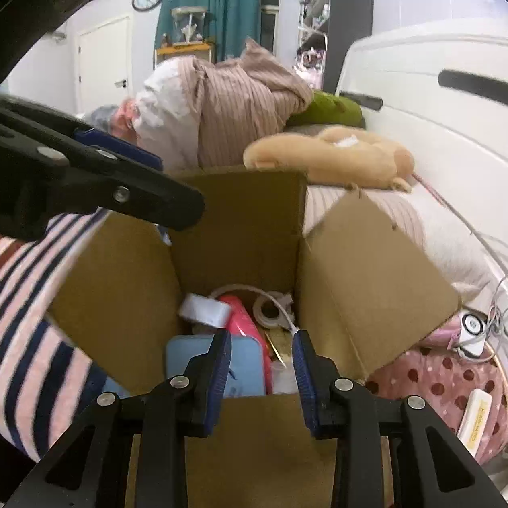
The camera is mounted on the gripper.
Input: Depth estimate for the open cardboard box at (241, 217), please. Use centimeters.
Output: 21.7 cm
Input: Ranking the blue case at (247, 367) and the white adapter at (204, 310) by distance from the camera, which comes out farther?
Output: The white adapter
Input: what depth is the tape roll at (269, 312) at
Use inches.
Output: 11.1 in
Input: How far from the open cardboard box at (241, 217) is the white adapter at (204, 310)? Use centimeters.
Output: 10.0 cm
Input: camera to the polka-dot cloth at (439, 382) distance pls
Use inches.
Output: 8.4 in
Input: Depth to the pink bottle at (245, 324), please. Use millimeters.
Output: 245 mm
